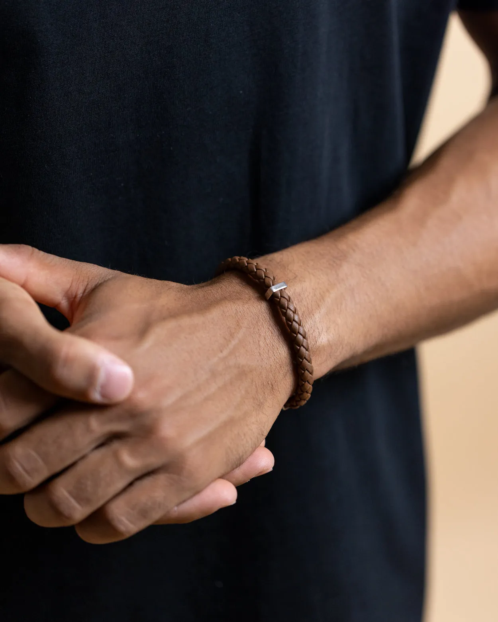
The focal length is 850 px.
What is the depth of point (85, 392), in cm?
30.4
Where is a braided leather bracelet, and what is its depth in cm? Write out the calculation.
Location: (288, 317)
Opposite edges: (246, 257), (310, 394)
Size in the image = √((310 - 246)² + (394 - 257)²) = 151 px
Real size ≈ 6.2 cm
Depth = focal length · real size / size in the image = 850 · 6.2 / 151 = 34.9 cm
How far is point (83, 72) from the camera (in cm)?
36.5
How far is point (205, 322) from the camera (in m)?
0.335
